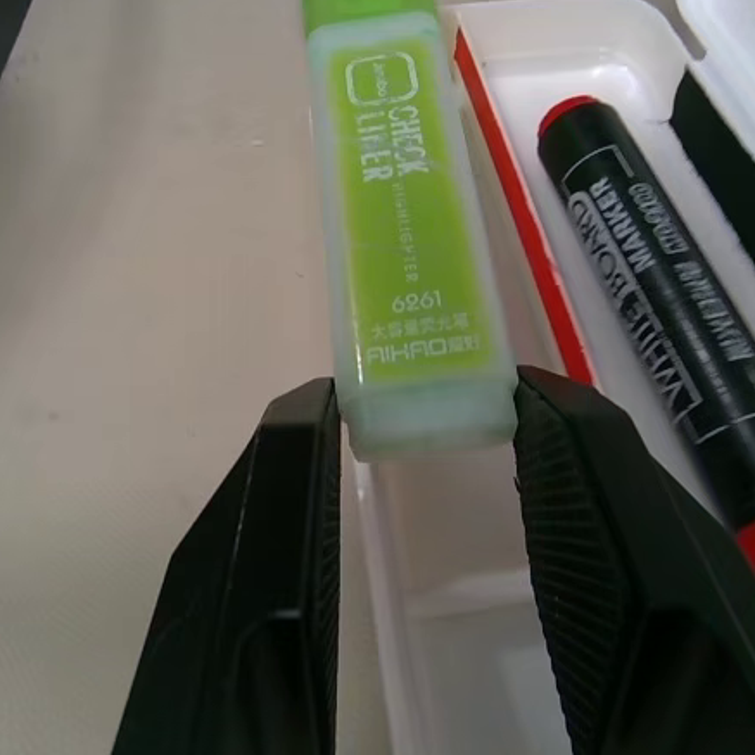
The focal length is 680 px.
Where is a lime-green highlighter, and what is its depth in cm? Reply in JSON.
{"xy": [425, 374], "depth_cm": 8.7}
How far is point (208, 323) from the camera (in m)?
0.131
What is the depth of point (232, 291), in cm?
13.5
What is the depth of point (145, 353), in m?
0.130
